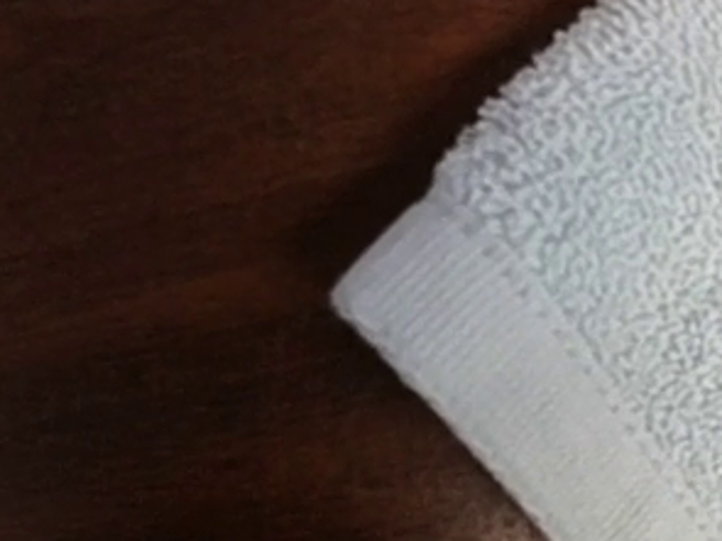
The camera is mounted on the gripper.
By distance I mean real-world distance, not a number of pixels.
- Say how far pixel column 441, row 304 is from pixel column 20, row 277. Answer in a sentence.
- The distance separating pixel column 441, row 304 and pixel column 20, row 277 is roughly 5.0 cm.
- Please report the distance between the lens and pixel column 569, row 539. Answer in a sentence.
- The image puts pixel column 569, row 539 at a depth of 9.5 cm.
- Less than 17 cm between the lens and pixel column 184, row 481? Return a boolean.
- true
